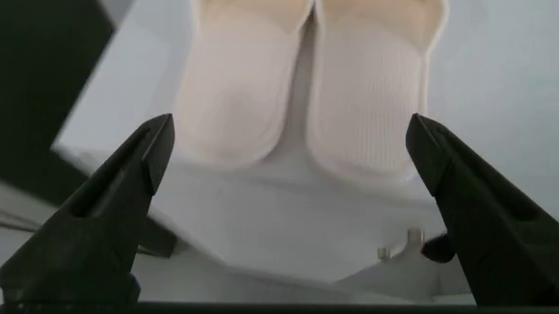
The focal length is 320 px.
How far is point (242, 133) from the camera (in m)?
0.207
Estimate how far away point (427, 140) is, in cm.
11.2
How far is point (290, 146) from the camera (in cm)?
21.7
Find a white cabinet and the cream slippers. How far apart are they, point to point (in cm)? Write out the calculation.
White cabinet: at (504, 82), depth ≈ 23.6 cm
Cream slippers: at (244, 73), depth ≈ 23.0 cm
Difference in the image plane ≈ 19.6 cm
Depth difference = 23.6 - 23.0 = 0.6 cm
Total distance = √(difference in the image plane² + depth difference²) = √(19.6² + 0.6²) = 19.6 cm
